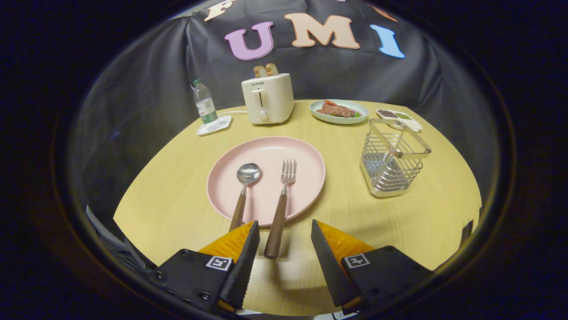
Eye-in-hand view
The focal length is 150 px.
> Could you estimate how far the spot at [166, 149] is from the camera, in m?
0.442
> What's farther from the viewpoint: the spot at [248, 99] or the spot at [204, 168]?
spot at [248, 99]
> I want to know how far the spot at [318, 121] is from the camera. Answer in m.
0.442
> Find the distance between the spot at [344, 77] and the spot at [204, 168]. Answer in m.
0.779
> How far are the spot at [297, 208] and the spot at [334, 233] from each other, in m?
0.091
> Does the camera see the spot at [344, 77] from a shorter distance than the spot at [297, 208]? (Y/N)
N
